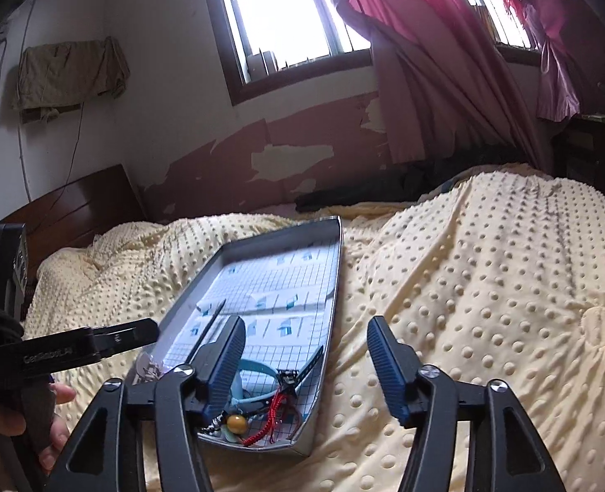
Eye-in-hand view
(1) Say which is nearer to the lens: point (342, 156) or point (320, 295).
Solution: point (320, 295)
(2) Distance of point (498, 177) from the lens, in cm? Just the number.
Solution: 34.0
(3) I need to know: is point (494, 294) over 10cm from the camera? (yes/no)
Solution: Yes
